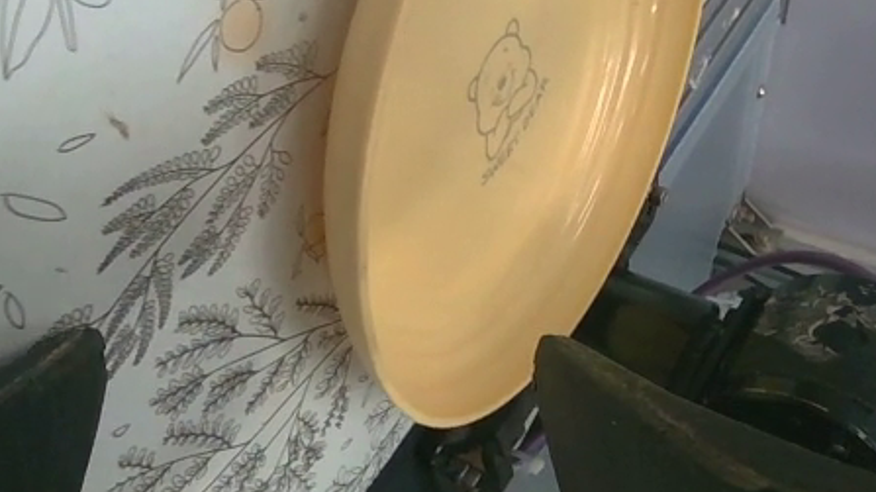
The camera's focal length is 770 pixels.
depth from camera for the cream plate seen at (526, 26)
(Unit: mm) -> 235 mm
Verify: TCP axis passes within 40 mm of the cream plate seen at (526, 26). True or false? -> false
